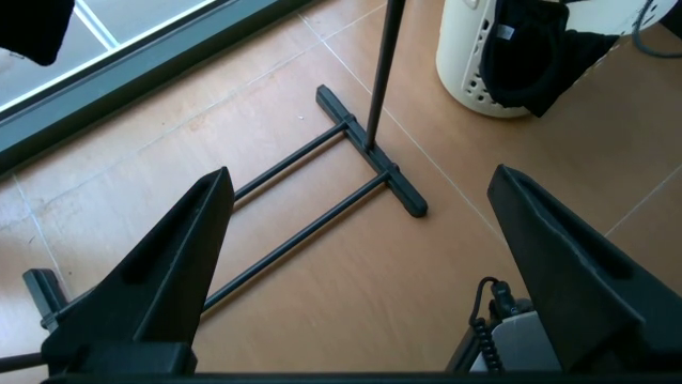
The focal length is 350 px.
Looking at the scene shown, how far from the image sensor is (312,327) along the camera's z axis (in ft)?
2.242

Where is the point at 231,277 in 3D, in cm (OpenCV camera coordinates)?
(-22.2, 17.4, 70.3)

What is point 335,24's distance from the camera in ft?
3.095

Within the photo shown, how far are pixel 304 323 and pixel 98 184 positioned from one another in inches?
21.15

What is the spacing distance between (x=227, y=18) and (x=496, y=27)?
25.37 inches

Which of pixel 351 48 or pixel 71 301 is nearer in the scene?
pixel 71 301

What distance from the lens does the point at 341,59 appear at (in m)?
0.907

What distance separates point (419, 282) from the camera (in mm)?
724

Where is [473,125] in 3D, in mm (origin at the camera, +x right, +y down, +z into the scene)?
(323, -162, 853)

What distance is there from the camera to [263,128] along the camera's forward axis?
2.679 ft

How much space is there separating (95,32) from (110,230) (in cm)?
50.0

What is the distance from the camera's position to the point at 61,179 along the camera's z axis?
760mm

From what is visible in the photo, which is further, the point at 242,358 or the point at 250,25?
the point at 250,25

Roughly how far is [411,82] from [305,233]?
474 mm

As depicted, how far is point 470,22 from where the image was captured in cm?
66.7

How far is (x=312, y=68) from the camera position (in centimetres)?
88.7

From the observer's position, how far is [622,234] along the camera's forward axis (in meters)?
0.778

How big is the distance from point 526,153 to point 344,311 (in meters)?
0.565

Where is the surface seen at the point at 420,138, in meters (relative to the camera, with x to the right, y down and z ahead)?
(0.191, -0.129, 0.839)

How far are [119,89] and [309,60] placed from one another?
1.501 feet

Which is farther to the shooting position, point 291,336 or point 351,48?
point 351,48
